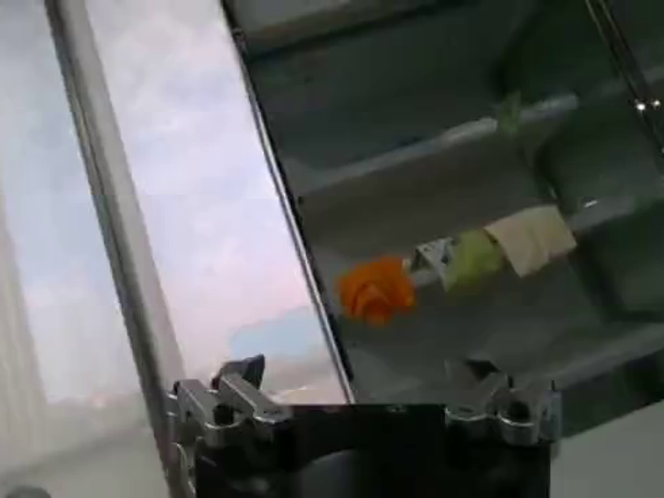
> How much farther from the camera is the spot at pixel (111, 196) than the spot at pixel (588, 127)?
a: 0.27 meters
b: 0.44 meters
b
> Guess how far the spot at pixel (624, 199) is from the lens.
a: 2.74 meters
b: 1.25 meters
b
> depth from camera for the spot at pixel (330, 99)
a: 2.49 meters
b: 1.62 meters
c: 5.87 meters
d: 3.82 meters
b
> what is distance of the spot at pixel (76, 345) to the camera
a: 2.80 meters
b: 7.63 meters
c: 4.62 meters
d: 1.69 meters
d
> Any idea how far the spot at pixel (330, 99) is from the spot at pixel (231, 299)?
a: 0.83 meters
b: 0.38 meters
a
